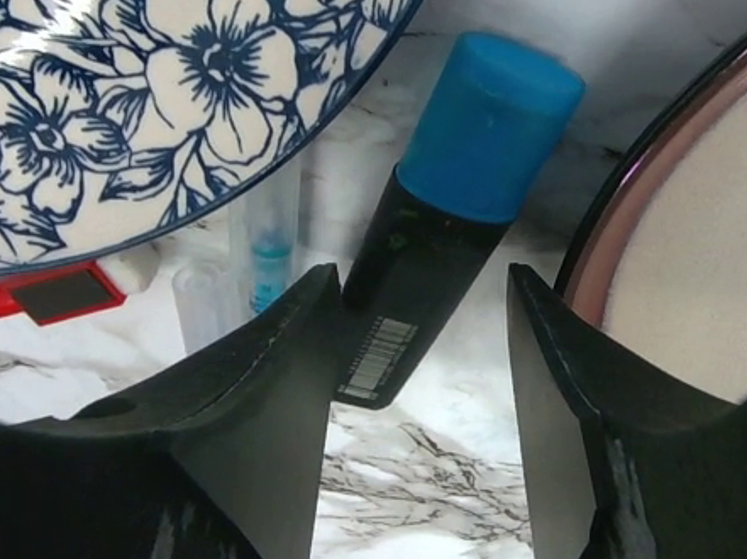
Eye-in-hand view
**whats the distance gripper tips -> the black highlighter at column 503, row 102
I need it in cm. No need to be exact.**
5 cm

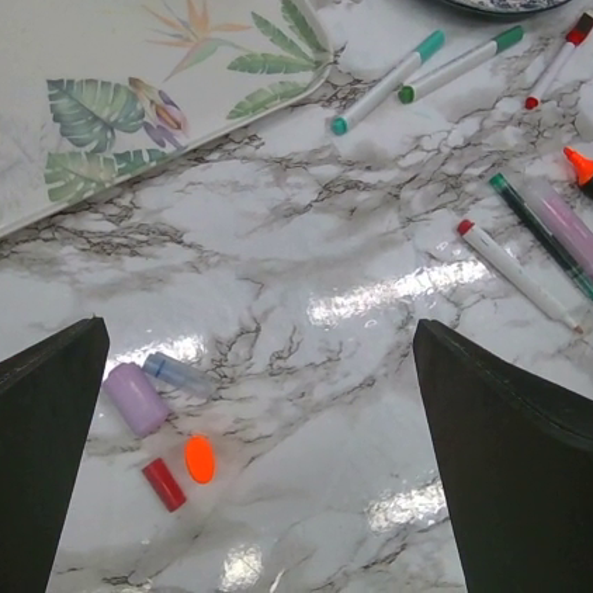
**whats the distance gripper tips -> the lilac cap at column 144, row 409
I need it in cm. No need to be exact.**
20 cm

